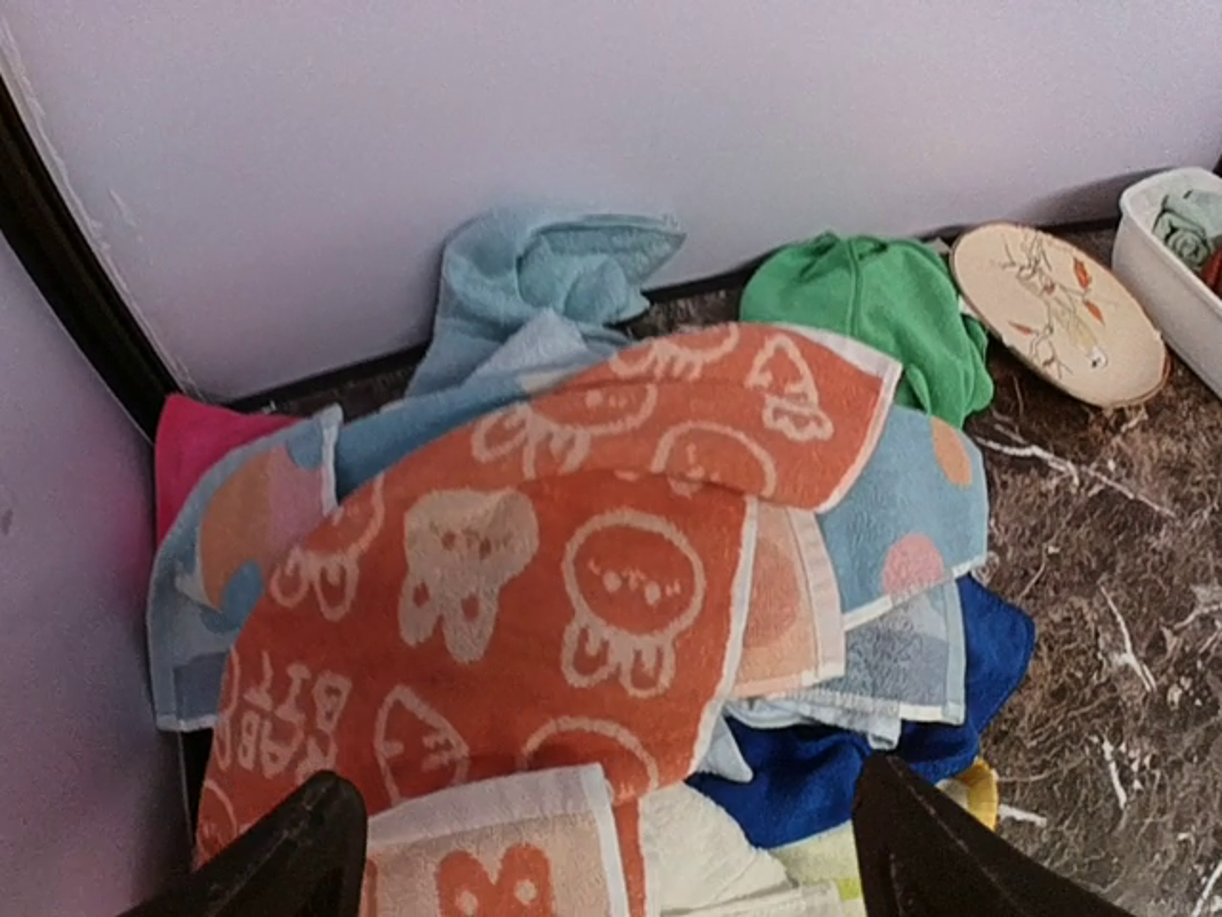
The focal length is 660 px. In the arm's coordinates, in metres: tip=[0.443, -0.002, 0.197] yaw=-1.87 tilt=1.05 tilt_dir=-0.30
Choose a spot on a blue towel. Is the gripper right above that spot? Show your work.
Blue towel: at (795, 797)
Where the gripper would land: (609, 841)
Error right in the picture ≈ 0.073 m
Error up in the picture ≈ 0.015 m
Picture right, in the arm's axes = (cos(yaw), sin(yaw)) = (cos(-1.87), sin(-1.87)) = (-0.295, -0.956)
Picture up, in the arm's axes = (-sin(yaw), cos(yaw)) = (0.956, -0.295)
Move = error right × picture right + error up × picture up = 0.073 × (-0.295, -0.956) + 0.015 × (0.956, -0.295) = (-0.007, -0.074) m
Target = tip + move = (0.443, -0.002) + (-0.007, -0.074) = (0.436, -0.076) m
Distance to move = √((-0.007)² + (-0.074)²) = 0.074 m
Lined up (within 0.02 m)? 0.074 ≥ 0.02, so no
